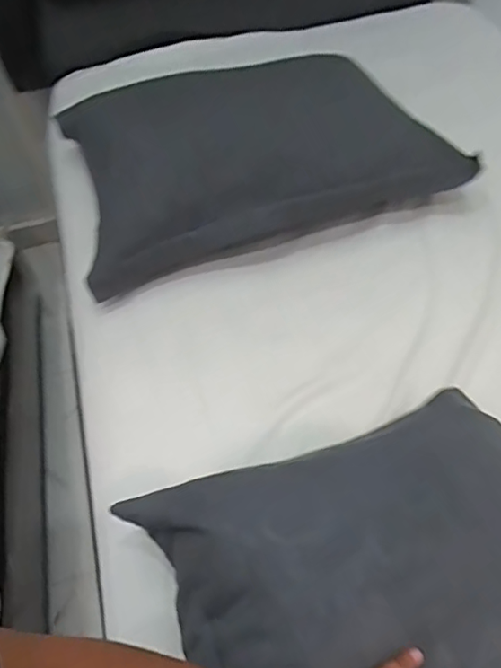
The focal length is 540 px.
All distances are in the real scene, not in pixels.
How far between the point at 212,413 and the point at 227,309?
17.3cm

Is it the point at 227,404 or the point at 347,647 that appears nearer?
the point at 347,647

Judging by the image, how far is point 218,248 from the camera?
93.9 cm

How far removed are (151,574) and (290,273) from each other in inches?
20.59

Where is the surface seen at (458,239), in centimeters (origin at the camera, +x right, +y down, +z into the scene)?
(37.7, -17.2, 97.4)

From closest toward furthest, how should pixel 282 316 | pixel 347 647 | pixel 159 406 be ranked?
pixel 347 647 → pixel 159 406 → pixel 282 316

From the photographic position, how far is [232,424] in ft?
2.54

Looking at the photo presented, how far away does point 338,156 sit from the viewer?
0.95m

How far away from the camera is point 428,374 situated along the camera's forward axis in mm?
793

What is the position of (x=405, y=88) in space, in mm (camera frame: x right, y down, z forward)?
(420, -665, 1456)

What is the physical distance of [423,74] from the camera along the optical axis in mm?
1442

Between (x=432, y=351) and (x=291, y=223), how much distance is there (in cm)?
33.5

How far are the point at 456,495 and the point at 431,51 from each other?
1.27 meters

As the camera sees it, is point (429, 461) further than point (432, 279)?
No

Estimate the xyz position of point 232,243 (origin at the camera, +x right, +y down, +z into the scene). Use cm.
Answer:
(-3.2, -15.9, 94.5)

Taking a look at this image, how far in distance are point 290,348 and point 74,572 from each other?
0.79 meters

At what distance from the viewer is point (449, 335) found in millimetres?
835

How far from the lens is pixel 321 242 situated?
982mm

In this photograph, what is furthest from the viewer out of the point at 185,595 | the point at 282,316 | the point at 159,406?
the point at 282,316

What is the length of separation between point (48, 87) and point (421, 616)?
4.725 ft

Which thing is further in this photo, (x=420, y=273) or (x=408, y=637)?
(x=420, y=273)

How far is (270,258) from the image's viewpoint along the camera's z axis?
968 mm

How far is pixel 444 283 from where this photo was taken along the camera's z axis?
2.985ft
